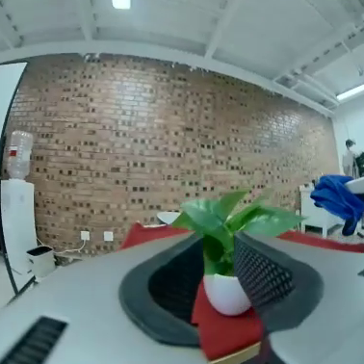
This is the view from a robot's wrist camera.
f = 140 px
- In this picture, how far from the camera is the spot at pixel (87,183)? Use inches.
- 74.4 in.
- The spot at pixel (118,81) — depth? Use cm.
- 192.3 cm from the camera.
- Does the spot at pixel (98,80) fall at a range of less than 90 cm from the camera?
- Nope
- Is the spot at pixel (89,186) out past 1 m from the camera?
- Yep
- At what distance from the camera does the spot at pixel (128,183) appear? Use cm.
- I'd estimate 196.6 cm.
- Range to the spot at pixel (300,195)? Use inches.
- The spot at pixel (300,195) sits about 100.2 in away.
